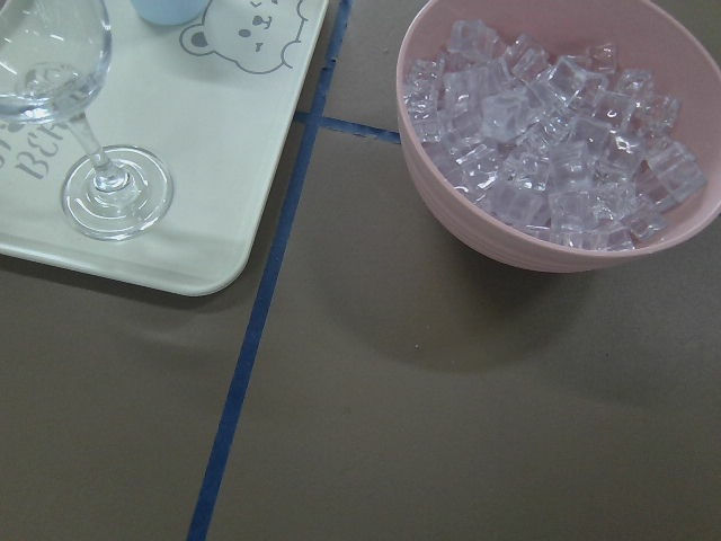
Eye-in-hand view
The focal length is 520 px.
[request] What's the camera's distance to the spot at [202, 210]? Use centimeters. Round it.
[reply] about 35 centimeters
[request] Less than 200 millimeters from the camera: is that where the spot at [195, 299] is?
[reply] no
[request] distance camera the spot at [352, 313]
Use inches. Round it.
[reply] about 13 inches
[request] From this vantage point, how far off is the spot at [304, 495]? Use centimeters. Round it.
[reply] about 29 centimeters
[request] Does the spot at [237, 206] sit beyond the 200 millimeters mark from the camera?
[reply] yes
